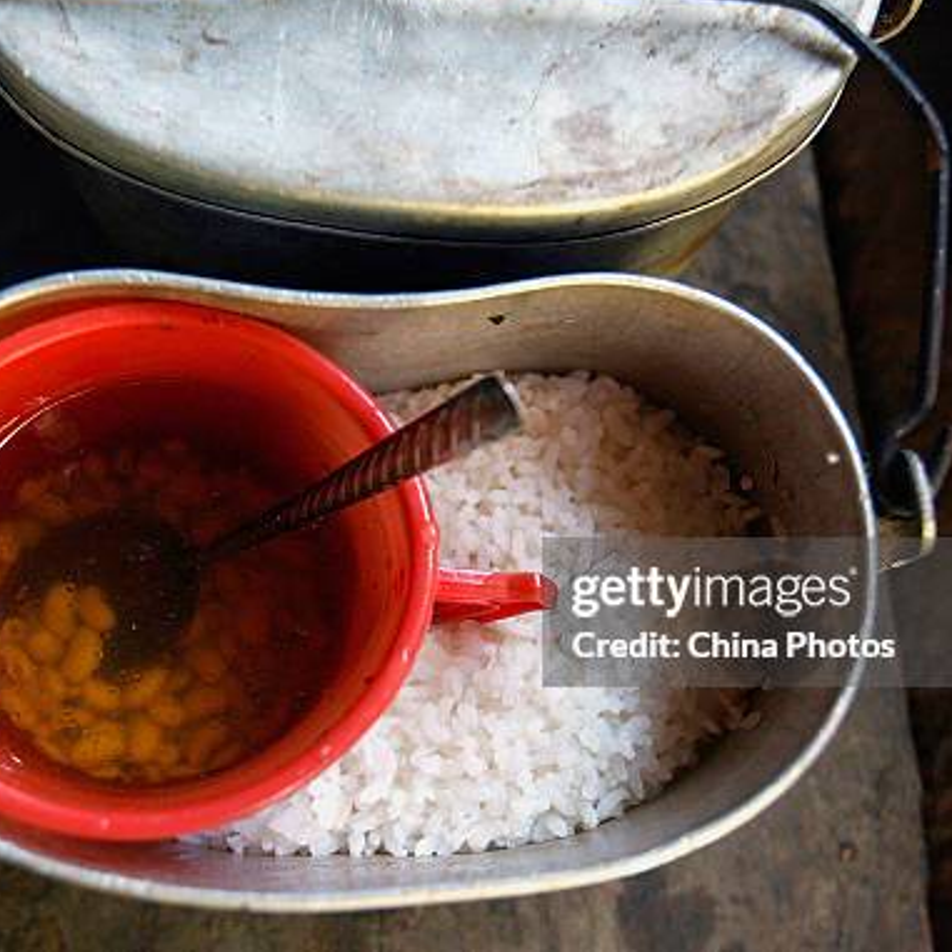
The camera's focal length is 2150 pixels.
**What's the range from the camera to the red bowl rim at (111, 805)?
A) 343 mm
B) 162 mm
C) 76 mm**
A)

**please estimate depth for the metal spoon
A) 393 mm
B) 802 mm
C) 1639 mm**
A)

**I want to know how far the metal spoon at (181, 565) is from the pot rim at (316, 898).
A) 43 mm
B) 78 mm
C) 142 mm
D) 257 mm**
B)

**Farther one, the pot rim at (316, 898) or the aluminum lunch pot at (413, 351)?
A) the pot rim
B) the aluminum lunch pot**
B)

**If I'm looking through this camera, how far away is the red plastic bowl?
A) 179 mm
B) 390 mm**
B)

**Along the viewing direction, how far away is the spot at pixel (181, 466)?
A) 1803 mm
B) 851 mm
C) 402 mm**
C)

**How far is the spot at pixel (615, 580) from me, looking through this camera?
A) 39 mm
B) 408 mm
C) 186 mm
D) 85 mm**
B)

